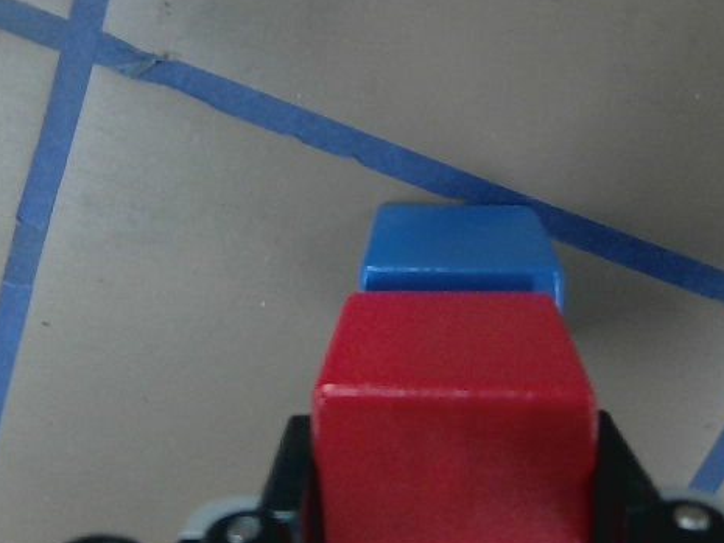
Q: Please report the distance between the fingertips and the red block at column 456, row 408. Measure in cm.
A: 2.9 centimeters, roughly.
